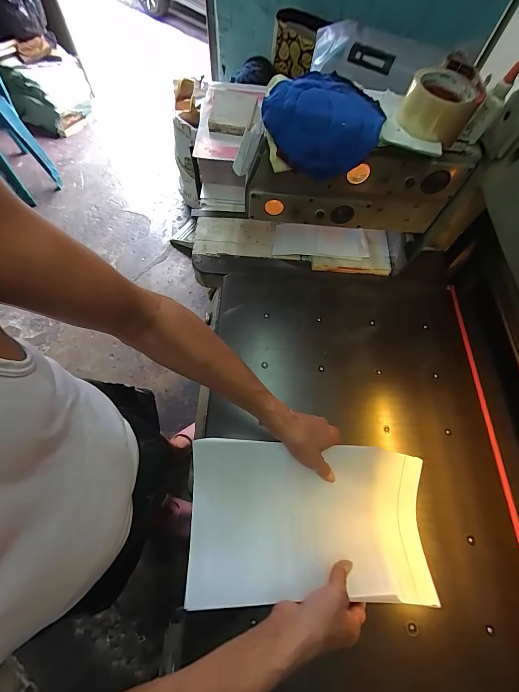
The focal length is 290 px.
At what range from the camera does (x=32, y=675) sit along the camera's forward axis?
1006mm

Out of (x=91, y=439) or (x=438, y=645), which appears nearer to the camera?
(x=91, y=439)

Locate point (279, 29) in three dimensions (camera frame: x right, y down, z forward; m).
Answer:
(0.070, -1.135, 1.050)

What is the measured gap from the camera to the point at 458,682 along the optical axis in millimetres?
422

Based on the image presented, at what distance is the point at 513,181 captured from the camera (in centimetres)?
42.7

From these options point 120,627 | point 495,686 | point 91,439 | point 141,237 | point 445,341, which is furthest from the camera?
point 141,237

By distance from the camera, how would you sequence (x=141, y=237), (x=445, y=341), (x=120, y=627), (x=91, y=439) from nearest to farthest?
(x=91, y=439)
(x=445, y=341)
(x=120, y=627)
(x=141, y=237)

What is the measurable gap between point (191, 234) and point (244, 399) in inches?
67.77

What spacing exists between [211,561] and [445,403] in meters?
0.510

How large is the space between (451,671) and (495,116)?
0.831 meters

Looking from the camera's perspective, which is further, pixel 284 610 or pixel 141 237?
pixel 141 237

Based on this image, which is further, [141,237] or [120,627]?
[141,237]

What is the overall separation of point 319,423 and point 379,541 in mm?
185

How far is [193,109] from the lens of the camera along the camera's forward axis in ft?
4.667

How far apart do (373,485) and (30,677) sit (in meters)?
1.437

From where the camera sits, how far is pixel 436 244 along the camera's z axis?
612 mm

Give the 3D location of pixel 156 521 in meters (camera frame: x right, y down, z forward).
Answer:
(-0.414, 0.705, 1.179)

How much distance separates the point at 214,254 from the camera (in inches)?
27.81

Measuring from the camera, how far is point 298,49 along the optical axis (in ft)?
3.504

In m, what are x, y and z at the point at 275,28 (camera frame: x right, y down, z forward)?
(0.058, -1.134, 1.048)

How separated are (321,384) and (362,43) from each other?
3.423ft

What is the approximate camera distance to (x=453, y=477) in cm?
53.0

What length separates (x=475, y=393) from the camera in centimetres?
57.7
